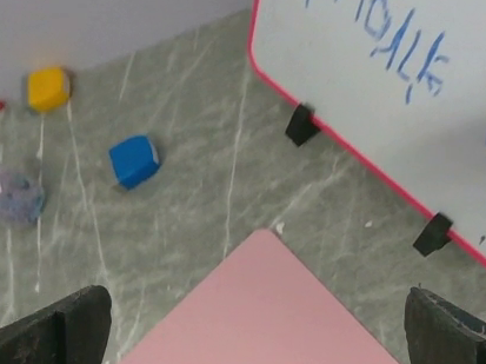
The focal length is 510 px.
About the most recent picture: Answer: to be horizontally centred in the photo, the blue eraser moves right.
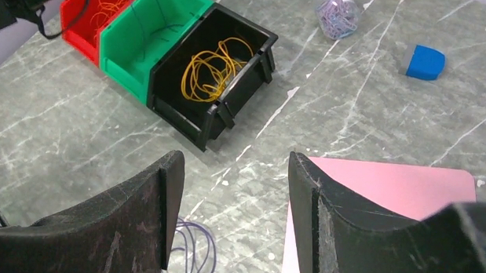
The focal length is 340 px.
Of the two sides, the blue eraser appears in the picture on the right.
